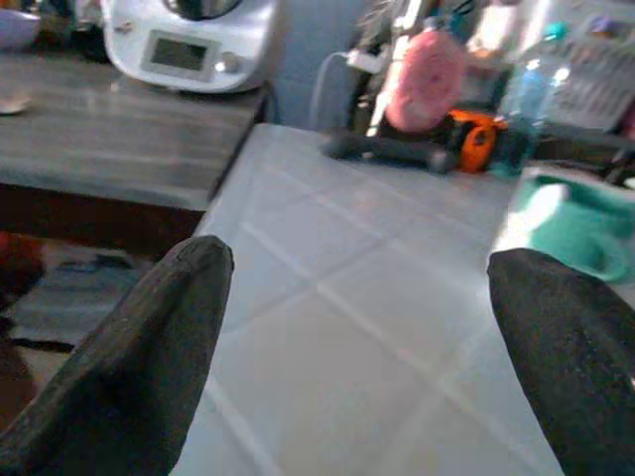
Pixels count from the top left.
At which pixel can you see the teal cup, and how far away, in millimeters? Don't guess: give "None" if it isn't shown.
column 575, row 224, 248 mm
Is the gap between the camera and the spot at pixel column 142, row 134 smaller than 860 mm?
Yep
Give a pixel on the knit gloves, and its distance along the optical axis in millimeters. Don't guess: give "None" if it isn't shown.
None
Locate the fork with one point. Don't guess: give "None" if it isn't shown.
None
